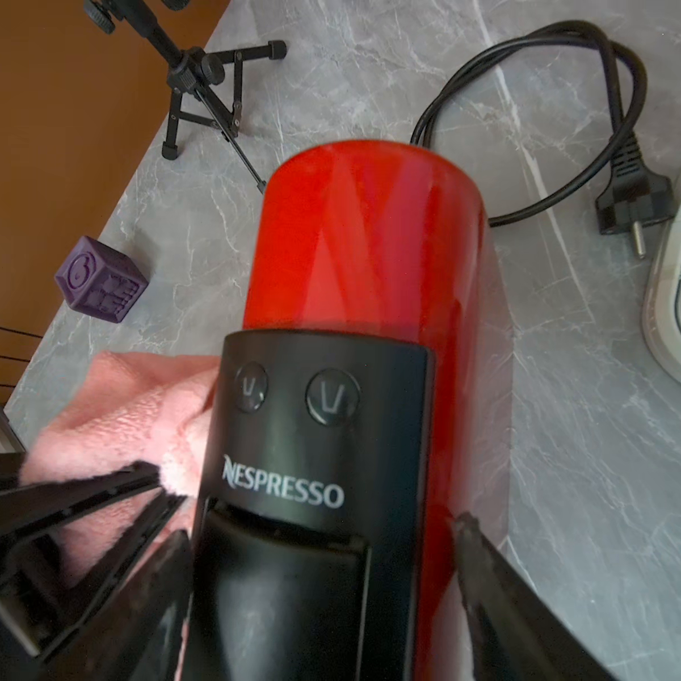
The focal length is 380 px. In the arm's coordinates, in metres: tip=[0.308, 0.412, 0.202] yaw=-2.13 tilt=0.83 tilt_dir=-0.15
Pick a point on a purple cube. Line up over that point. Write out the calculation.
Purple cube: pixel (101, 282)
Spot straight below the gripper: (327, 550)
Offset right in the picture ≈ -0.308 m
Offset up in the picture ≈ 0.172 m
Picture right, in the arm's axes = (cos(yaw), sin(yaw)) = (cos(-2.13), sin(-2.13)) = (-0.531, -0.848)
Picture up, in the arm's axes = (-sin(yaw), cos(yaw)) = (0.848, -0.531)
Move = offset right × picture right + offset up × picture up = -0.308 × (-0.531, -0.848) + 0.172 × (0.848, -0.531) = (0.309, 0.170) m
Goal = tip + move = (0.308, 0.412) + (0.309, 0.170) = (0.617, 0.582) m
Distance to move = √(0.309² + 0.170²) = 0.353 m
Lined up before moving (within 0.02 m)? 0.353 ≥ 0.02, so no
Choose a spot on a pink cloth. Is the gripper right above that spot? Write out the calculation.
Pink cloth: pixel (139, 412)
Spot straight below the gripper: (327, 550)
Offset right in the picture ≈ -0.077 m
Offset up in the picture ≈ 0.034 m
Picture right, in the arm's axes = (cos(yaw), sin(yaw)) = (cos(-2.13), sin(-2.13)) = (-0.531, -0.848)
Picture up, in the arm's axes = (-sin(yaw), cos(yaw)) = (0.848, -0.531)
Move = offset right × picture right + offset up × picture up = -0.077 × (-0.531, -0.848) + 0.034 × (0.848, -0.531) = (0.070, 0.047) m
Goal = tip + move = (0.308, 0.412) + (0.070, 0.047) = (0.378, 0.459) m
Distance to move = √(0.070² + 0.047²) = 0.084 m
Lined up (within 0.02 m)? 0.084 ≥ 0.02, so no
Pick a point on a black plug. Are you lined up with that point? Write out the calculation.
Black plug: pixel (634, 202)
Spot straight below the gripper: (327, 550)
Offset right in the picture ≈ 0.129 m
Offset up in the picture ≈ 0.154 m
Picture right, in the arm's axes = (cos(yaw), sin(yaw)) = (cos(-2.13), sin(-2.13)) = (-0.531, -0.848)
Picture up, in the arm's axes = (-sin(yaw), cos(yaw)) = (0.848, -0.531)
Move = offset right × picture right + offset up × picture up = 0.129 × (-0.531, -0.848) + 0.154 × (0.848, -0.531) = (0.062, -0.191) m
Goal = tip + move = (0.308, 0.412) + (0.062, -0.191) = (0.370, 0.221) m
Distance to move = √(0.062² + (-0.191)²) = 0.201 m
Lined up (within 0.02 m)? 0.201 ≥ 0.02, so no
